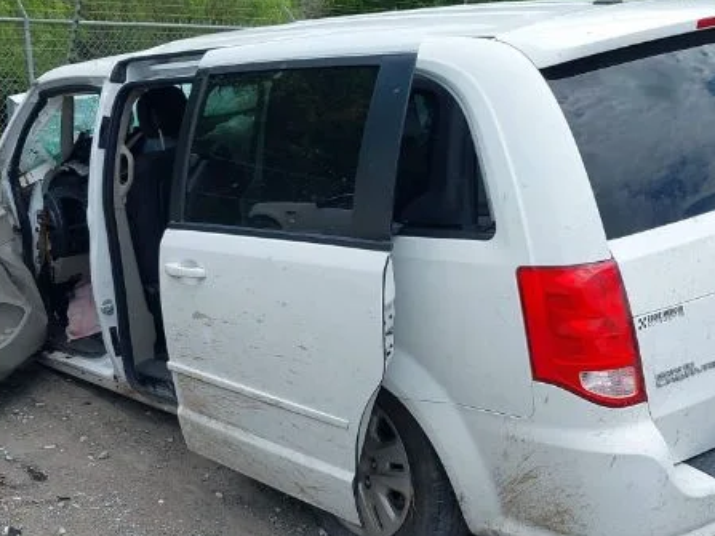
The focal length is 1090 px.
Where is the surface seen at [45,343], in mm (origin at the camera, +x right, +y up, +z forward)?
(-1577, -380, 5577)

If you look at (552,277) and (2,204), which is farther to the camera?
(2,204)

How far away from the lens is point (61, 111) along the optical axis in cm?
591

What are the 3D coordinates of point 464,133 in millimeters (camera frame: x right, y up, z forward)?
(317, 397, 3227)

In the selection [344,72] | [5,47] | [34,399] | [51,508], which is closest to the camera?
[344,72]

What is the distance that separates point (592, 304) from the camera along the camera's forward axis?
293 centimetres

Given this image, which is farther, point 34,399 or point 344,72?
point 34,399

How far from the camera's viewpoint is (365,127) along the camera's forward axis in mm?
3422

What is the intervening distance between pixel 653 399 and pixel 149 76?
251cm

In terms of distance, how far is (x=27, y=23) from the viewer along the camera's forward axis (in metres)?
10.6

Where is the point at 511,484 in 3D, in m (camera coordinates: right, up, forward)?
(0.45, -0.63, 3.20)

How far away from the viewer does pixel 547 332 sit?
2976 millimetres

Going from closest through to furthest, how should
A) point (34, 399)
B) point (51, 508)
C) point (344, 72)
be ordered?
point (344, 72) < point (51, 508) < point (34, 399)

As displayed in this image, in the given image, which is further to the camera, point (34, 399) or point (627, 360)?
point (34, 399)

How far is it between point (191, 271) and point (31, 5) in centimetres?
987

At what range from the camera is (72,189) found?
549 cm

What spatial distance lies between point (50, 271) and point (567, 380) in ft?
11.1

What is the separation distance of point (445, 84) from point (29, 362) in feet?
11.1

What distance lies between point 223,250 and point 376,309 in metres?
0.82

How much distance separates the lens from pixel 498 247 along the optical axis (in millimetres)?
3068

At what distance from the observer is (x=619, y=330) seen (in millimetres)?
2939

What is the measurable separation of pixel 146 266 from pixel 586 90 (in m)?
2.31

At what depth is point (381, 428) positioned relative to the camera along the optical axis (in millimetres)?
3673
